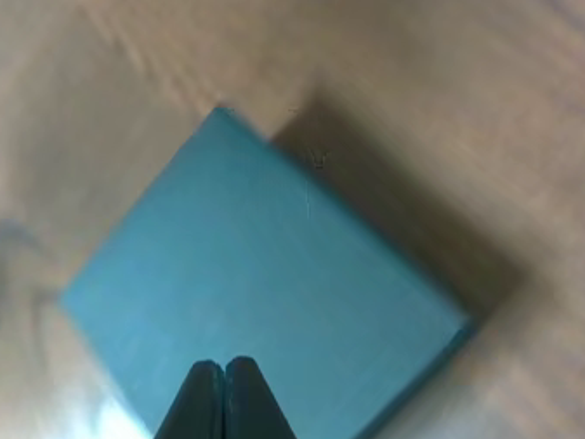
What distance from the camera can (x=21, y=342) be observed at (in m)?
0.495

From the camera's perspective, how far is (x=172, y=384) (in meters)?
0.340

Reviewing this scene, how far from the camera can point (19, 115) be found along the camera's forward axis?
0.562m

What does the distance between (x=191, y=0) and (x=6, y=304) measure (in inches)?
13.34

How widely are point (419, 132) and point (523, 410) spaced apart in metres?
0.186

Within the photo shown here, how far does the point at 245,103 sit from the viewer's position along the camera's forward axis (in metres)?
0.464

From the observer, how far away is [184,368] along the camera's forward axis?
339 millimetres

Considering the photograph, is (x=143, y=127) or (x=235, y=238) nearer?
(x=235, y=238)

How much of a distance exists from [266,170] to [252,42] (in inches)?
6.94

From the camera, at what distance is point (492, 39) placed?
404 millimetres

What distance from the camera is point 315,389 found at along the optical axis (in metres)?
0.309

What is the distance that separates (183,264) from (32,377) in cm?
23.6

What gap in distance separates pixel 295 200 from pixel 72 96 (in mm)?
323

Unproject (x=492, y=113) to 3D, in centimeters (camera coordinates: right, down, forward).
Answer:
(13.1, -7.1, 39.4)

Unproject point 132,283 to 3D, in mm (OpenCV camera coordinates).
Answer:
(-106, 43, 365)

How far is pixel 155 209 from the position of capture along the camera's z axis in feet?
1.219

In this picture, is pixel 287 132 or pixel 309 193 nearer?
pixel 309 193

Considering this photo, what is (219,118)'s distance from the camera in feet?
1.211

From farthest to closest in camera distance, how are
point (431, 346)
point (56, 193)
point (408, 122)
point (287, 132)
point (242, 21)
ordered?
point (56, 193), point (242, 21), point (287, 132), point (408, 122), point (431, 346)

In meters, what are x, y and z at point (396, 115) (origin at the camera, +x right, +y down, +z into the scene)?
(0.073, -0.075, 0.416)

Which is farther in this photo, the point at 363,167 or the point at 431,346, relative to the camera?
the point at 363,167

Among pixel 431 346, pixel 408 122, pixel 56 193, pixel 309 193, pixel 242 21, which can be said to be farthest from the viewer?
pixel 56 193

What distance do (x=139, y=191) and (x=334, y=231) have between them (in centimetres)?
22.6
